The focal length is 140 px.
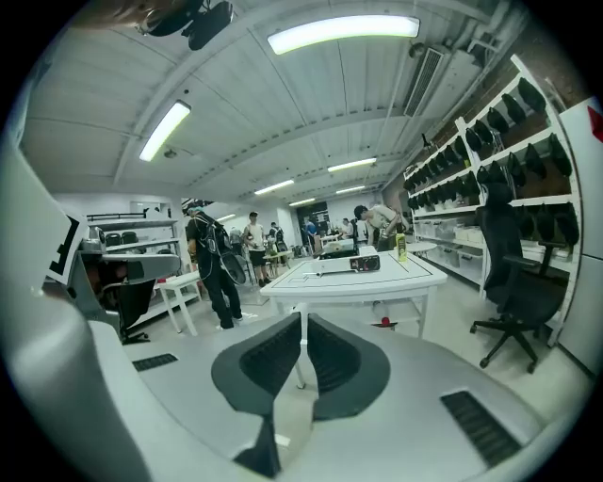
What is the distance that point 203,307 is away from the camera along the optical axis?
2.561 meters

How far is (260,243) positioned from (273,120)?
8.256 ft

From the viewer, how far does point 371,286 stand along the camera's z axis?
1.733ft

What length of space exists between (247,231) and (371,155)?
421.7 centimetres

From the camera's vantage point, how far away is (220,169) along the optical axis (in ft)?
9.680

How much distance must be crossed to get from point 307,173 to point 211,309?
4.719 m

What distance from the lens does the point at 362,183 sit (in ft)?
16.201

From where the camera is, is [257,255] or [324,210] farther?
[324,210]

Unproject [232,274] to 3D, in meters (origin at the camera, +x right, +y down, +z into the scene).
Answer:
(-0.963, 0.450, 1.776)

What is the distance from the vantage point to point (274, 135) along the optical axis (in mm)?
2388

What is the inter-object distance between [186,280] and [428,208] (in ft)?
13.681

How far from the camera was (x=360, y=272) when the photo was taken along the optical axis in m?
0.701

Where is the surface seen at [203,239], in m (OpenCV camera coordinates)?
(-1.267, -0.020, 1.594)

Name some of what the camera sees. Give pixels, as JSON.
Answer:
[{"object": "black office chair", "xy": [513, 281]}]

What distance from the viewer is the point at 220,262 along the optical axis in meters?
1.728

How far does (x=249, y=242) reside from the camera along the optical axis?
3.175 metres

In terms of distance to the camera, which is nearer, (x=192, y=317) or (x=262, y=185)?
(x=192, y=317)

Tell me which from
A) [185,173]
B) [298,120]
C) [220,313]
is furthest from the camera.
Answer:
[185,173]
